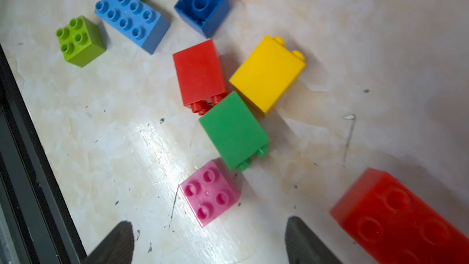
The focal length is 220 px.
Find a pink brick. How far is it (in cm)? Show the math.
Position in the image: (209, 190)
Endpoints: (190, 206), (229, 177)
Size in the image = sqrt((229 - 190)^2 + (206 - 177)^2) = 49 px
Real size: about 3.3 cm
Depth = focal length * real size / size in the image = 220 * 3.3 / 49 = 14.8 cm
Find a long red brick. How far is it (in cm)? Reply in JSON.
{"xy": [415, 231], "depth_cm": 9.2}
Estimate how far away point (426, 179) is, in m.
0.14
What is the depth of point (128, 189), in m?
0.19
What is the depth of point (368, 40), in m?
0.16
